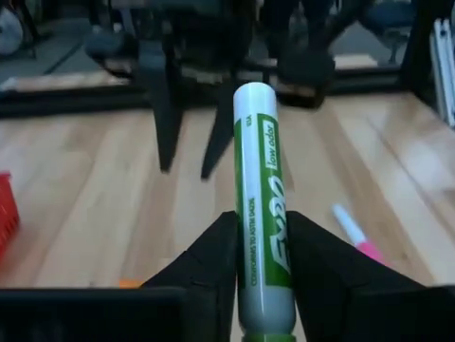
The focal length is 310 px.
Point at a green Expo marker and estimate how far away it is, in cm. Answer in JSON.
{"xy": [265, 297], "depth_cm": 8.4}
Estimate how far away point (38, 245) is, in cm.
29.1
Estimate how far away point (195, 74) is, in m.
0.228
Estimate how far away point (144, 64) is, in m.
0.216
